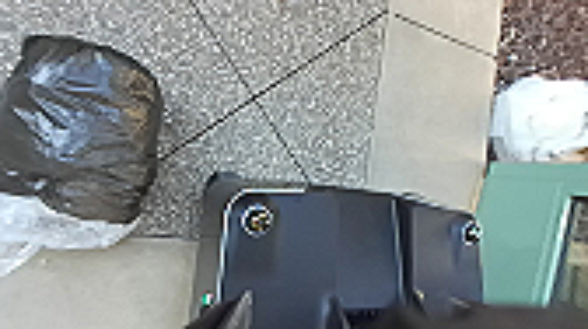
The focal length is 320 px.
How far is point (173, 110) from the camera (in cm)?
77.6
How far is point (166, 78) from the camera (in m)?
0.776
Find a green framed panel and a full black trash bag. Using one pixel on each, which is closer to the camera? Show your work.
Green framed panel: pixel (526, 229), depth ≈ 106.0 cm
Full black trash bag: pixel (82, 127), depth ≈ 56.3 cm
Depths: 56.3 < 106.0
Closer: full black trash bag
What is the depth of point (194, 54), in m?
0.812
